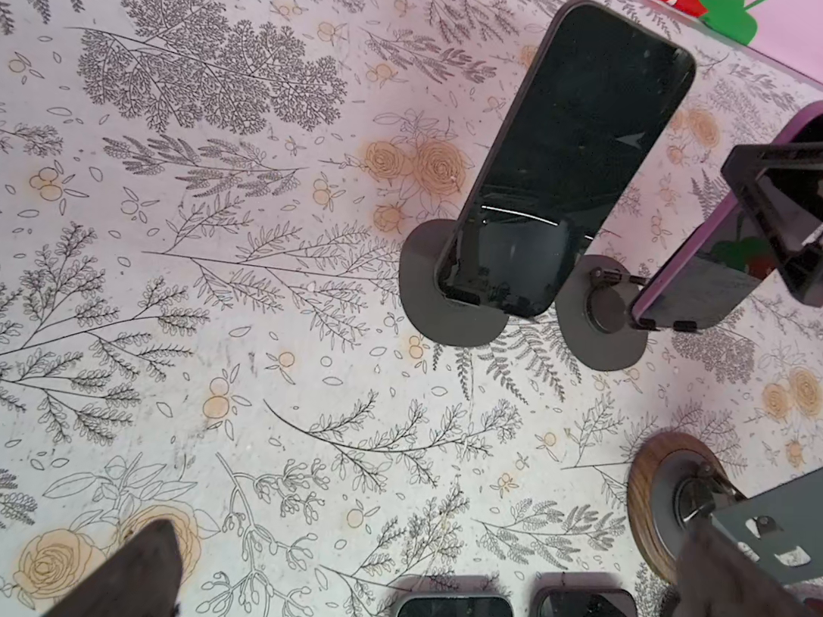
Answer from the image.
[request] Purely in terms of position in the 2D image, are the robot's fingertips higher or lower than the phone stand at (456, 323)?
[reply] lower
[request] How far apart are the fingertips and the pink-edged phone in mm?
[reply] 261
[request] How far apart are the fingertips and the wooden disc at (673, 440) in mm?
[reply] 333
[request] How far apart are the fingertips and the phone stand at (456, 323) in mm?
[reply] 242
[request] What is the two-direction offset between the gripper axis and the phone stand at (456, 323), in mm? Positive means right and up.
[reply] 18, -100
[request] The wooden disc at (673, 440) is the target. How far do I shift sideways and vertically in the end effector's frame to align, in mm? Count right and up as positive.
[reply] 177, -189
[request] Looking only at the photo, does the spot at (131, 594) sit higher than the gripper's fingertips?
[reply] no
